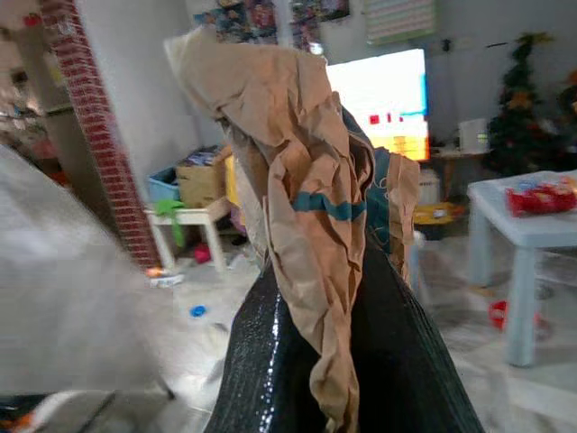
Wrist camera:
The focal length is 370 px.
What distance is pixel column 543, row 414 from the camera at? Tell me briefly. In this image, the depth of pixel column 543, row 414 is roughly 96.0 centimetres.
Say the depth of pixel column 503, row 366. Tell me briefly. The camera is separated from pixel column 503, row 366 by 112.3 centimetres.
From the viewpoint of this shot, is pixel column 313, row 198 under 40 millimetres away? No.
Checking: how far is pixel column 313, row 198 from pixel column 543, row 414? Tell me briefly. The distance separating pixel column 313, row 198 and pixel column 543, row 414 is roughly 123.5 centimetres.
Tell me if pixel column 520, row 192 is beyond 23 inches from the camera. Yes.
